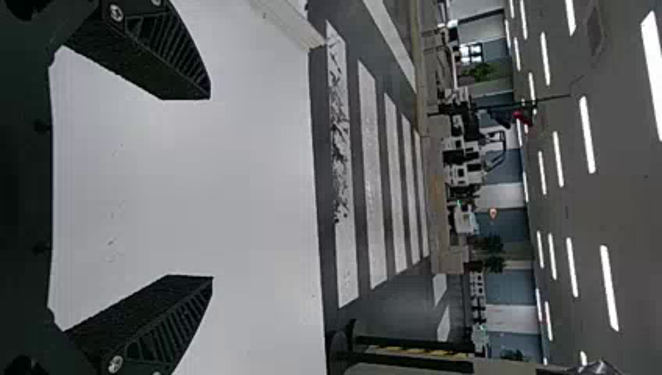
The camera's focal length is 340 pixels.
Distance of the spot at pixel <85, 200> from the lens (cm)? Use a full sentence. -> The depth of the spot at pixel <85, 200> is 27.4cm.
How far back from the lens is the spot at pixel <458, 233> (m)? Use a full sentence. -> The camera is separated from the spot at pixel <458, 233> by 9.120m.
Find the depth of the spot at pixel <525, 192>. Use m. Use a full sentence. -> The distance from the camera to the spot at pixel <525, 192> is 13.843m.
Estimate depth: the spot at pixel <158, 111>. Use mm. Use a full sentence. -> The estimated depth of the spot at pixel <158, 111> from the camera is 346mm.
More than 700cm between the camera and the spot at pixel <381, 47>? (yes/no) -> No.
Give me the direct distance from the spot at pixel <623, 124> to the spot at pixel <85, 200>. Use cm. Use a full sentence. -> The Euclidean distance from the spot at pixel <623, 124> to the spot at pixel <85, 200> measures 540.9cm.
